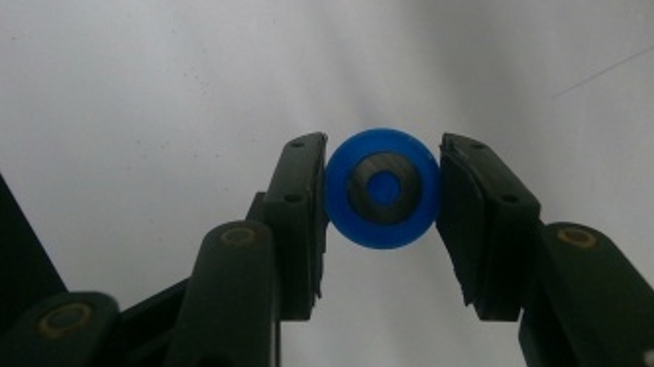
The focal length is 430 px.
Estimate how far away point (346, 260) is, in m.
0.176
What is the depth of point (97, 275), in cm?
16.7
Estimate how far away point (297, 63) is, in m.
0.168
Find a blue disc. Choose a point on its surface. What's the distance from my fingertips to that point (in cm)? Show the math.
Where the fingertips would meet: at (382, 183), depth ~ 11.2 cm
Blue disc: at (368, 232), depth ~ 9.0 cm
Ahead = object depth - fingertip depth = 9.0 - 11.2 = -2.2 cm
Right of the fingertips ~ -0.5 cm
Down from the fingertips ~ 0.9 cm
Total distance = sqrt(ahead**2 + right**2 + down**2) = sqrt((-2.2)**2 + (-0.5)**2 + 0.9**2) = 2.4 cm
